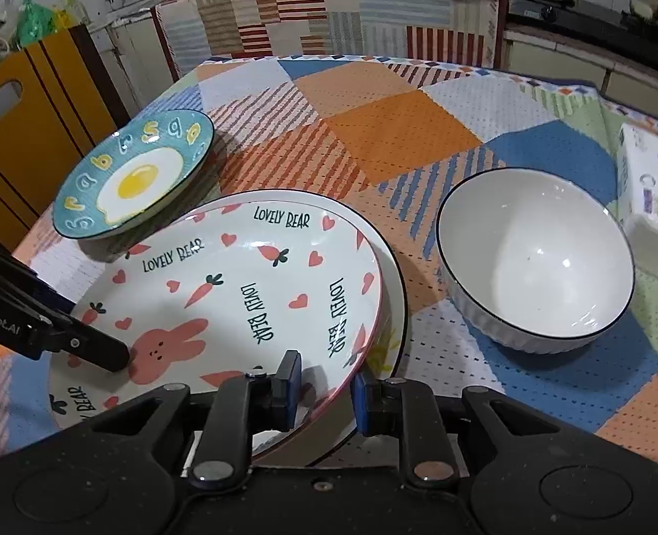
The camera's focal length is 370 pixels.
Relative to the camera, is the spot at [13, 189] nearer than the spot at [623, 253]? Write 1 for yes and 0 for no.
0

Distance from camera to the bunny plate at [247, 293]: does it exceed 10 centimetres? Write 1 for yes and 0 for no.
1

Let me know the depth of the spot at [567, 287]. In cm, please.
20

How far are the spot at [191, 350] and the white ribbed bowl at [538, 257] from each other? In cm, please.
22

